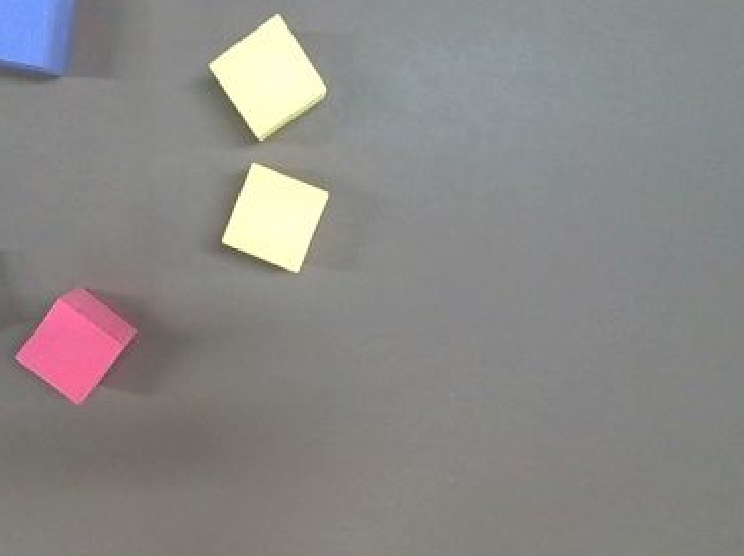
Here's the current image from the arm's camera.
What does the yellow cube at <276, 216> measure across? The width across the yellow cube at <276, 216> works out to 59 mm.
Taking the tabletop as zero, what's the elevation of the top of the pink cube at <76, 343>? Measured up from the tabletop, the highest point of the pink cube at <76, 343> is at 60 mm.
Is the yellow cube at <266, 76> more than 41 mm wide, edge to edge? Yes.
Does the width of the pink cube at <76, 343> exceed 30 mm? Yes.
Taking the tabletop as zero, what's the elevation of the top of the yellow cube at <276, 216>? The top of the yellow cube at <276, 216> is 59 mm above the tabletop.
